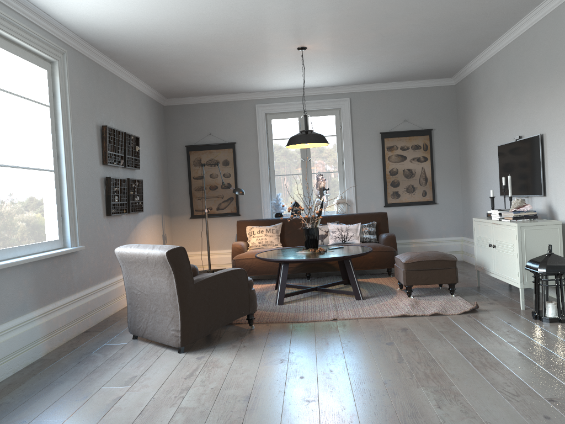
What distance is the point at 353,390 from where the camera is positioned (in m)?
2.75

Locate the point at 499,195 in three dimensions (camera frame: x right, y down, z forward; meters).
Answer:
(2.64, -0.16, 5.96)

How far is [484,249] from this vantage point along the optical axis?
5089 mm

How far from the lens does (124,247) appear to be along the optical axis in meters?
3.99

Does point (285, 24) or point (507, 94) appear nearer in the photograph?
point (285, 24)

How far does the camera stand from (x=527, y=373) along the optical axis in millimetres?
2833

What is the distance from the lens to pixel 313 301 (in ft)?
16.7

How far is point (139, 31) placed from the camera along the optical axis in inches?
180

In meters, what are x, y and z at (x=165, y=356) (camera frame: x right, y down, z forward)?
(-0.86, 1.08, 3.57)

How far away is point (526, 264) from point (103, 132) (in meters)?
4.26

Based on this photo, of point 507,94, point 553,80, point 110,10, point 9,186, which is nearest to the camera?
point 110,10

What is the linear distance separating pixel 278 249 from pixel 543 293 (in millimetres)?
2964

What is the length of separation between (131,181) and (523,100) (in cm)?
445

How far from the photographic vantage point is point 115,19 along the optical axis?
13.9 feet

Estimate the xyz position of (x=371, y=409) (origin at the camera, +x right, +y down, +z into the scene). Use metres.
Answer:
(0.45, 1.02, 2.49)

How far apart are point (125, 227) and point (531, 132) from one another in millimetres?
4554

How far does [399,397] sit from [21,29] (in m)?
3.74

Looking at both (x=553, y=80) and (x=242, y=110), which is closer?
(x=553, y=80)

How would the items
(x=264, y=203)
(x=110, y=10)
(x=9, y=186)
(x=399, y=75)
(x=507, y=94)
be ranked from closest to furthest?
1. (x=110, y=10)
2. (x=507, y=94)
3. (x=399, y=75)
4. (x=264, y=203)
5. (x=9, y=186)

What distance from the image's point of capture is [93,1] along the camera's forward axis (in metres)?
3.86

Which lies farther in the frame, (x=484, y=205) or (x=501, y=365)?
(x=484, y=205)

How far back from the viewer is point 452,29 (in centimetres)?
507

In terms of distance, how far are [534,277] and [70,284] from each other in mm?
3954
